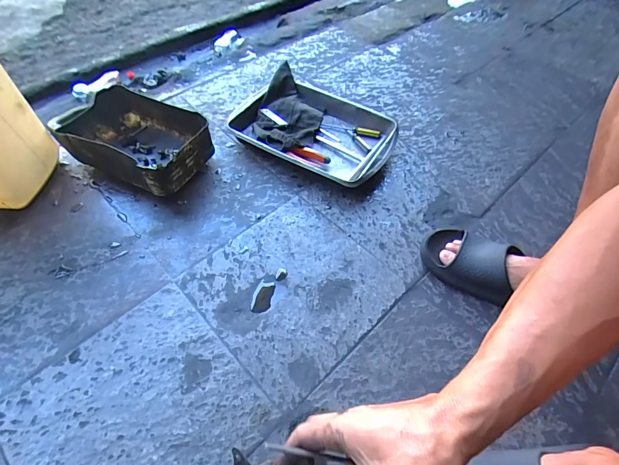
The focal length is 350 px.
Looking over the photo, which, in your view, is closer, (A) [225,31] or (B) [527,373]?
(B) [527,373]

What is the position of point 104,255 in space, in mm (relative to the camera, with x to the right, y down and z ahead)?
(-372, 42, 638)

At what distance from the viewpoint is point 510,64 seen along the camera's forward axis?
1.02 meters

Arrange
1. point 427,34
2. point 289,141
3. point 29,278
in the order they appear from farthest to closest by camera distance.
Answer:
point 427,34 → point 289,141 → point 29,278

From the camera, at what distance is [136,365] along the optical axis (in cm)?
53.0

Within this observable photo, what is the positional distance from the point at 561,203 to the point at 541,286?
57.4 cm

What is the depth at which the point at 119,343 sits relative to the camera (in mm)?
549

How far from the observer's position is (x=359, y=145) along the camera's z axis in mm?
804

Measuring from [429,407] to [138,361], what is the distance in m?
0.45

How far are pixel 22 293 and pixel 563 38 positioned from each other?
1579mm

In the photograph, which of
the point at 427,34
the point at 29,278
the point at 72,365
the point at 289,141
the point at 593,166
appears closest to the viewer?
the point at 593,166

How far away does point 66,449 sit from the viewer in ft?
1.53

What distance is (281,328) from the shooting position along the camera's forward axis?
1.861ft

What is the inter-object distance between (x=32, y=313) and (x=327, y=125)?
677 millimetres

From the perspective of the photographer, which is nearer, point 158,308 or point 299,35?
point 158,308

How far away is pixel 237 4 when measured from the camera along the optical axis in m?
1.29

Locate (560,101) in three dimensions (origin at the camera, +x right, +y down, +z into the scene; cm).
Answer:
(66.5, -34.7, 93.1)

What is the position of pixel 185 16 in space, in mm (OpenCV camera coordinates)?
(-435, -755, 1230)

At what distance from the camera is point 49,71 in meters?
1.03

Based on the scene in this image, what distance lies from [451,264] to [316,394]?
1.001 ft

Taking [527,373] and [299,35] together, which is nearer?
[527,373]

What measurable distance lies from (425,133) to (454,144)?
0.07 meters

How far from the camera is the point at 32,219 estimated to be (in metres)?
0.68
